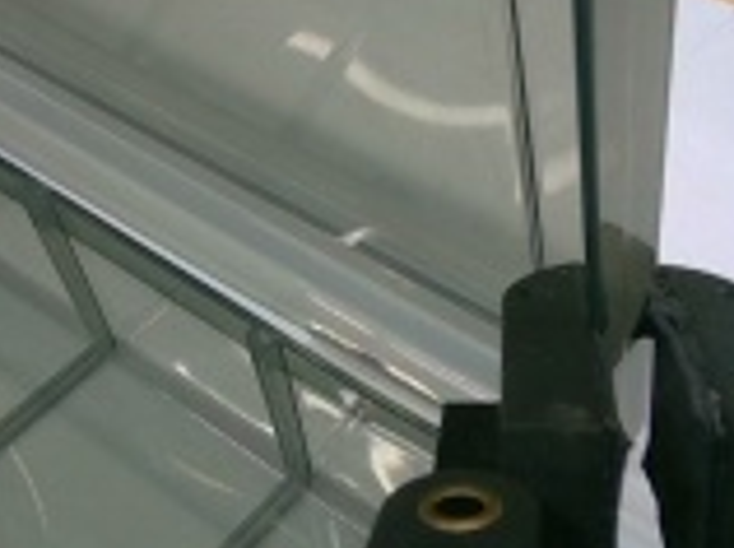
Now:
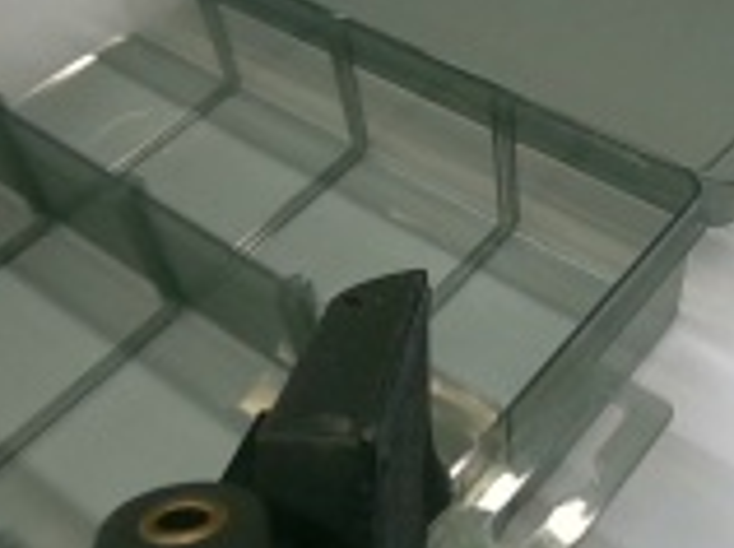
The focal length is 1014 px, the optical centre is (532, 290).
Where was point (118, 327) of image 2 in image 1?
out of view
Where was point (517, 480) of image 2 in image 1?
out of view
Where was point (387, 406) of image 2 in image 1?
on the gripper
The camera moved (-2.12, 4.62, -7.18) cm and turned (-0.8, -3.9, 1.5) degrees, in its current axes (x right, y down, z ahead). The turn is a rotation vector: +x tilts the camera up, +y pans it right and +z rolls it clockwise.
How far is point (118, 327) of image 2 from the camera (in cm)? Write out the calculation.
Match in image 1: out of view, so can't triangulate
Estimated depth ≈ 22.9 cm
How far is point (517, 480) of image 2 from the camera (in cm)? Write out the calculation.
Match in image 1: out of view, so can't triangulate
Estimated depth ≈ 16.0 cm
